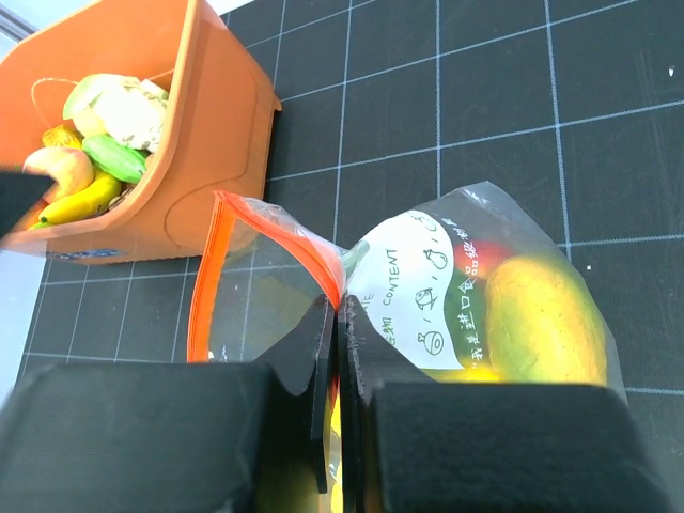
<question>I want to know how far pixel x=169, y=473 is from pixel x=634, y=179. (in millimetres) A rough figure will do.</question>
<answer>Around 383 millimetres</answer>
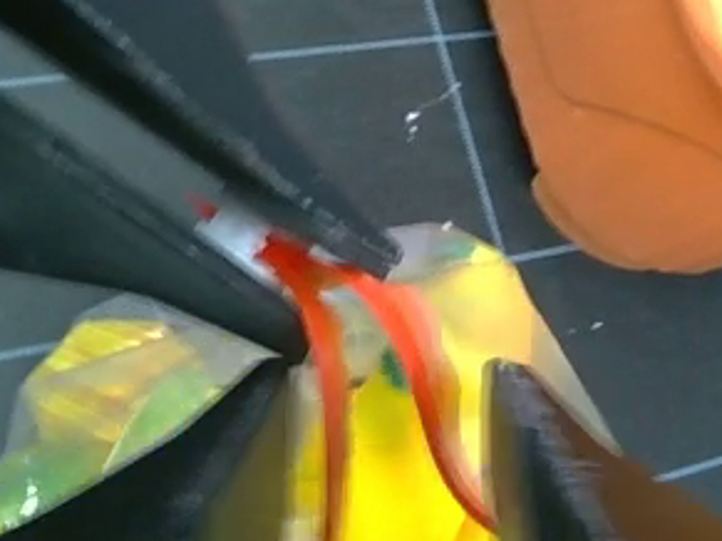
<question>I want to know how far pixel x=150, y=68 is from pixel x=33, y=358. (in millimetres) A rough figure will do.</question>
<answer>Around 277 millimetres</answer>
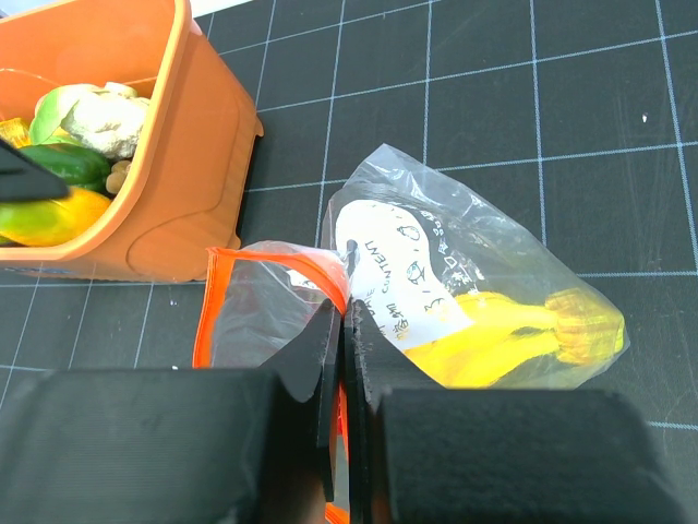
<question>I want to know how far pixel x=232, y=225 is from pixel x=433, y=169. (in millimetres) A rough figure will do.</question>
<answer>Around 210 millimetres</answer>
